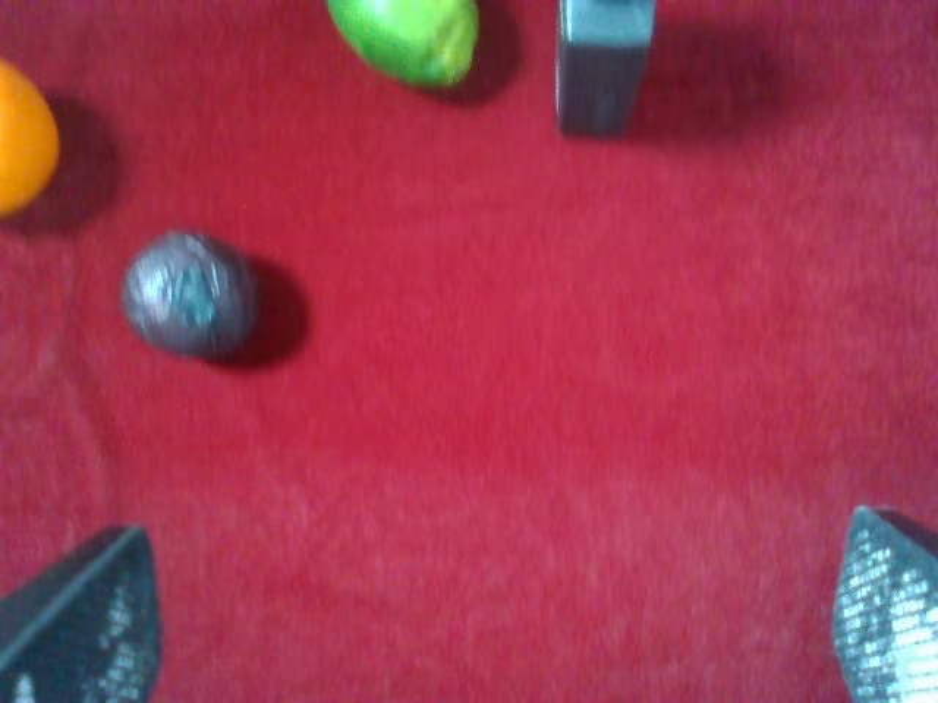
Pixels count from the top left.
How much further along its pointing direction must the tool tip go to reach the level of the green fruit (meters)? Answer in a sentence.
The green fruit lies ahead of the gripper tips, along the gripper axis, by 0.327 m.
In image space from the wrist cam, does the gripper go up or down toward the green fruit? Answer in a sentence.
Per the wrist feed, pointing the jaws at the green fruit needs a move up.
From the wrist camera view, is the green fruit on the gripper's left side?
yes
